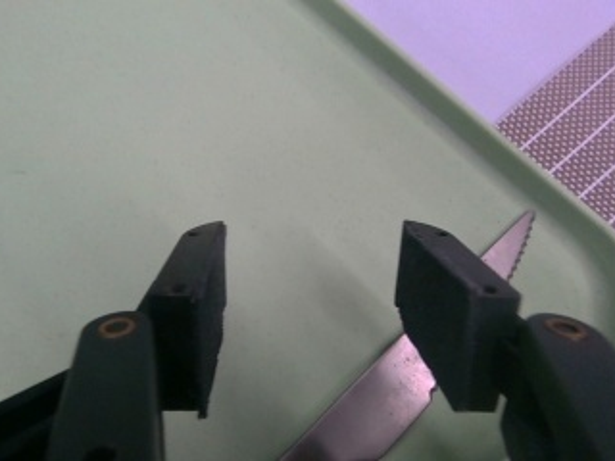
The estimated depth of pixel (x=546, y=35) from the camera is 17.1cm.
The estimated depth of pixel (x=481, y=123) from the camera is 15.0cm.
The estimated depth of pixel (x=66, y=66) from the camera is 17.2cm.
